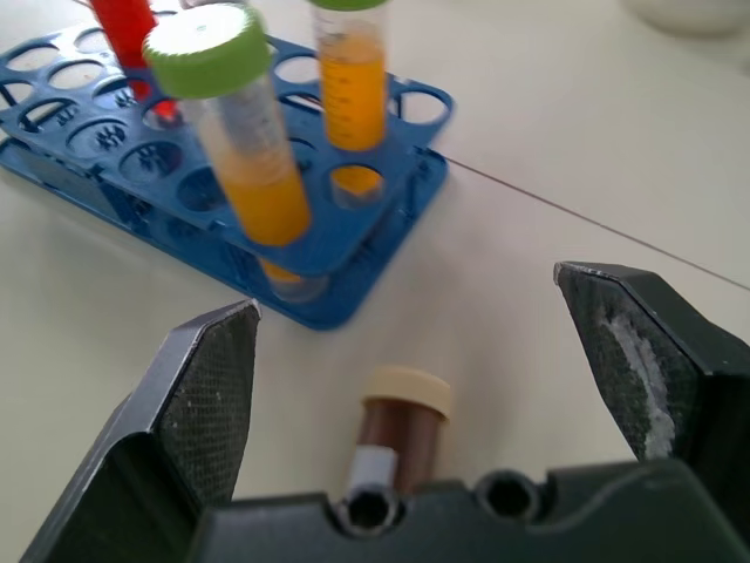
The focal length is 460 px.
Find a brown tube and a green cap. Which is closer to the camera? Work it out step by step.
Brown tube: pixel (407, 401), depth ≈ 17.1 cm
Green cap: pixel (209, 49), depth ≈ 11.8 cm
Compare the depths: 11.8 < 17.1
Closer: green cap
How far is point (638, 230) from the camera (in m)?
0.244
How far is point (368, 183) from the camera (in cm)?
20.4
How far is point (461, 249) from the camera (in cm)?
23.3
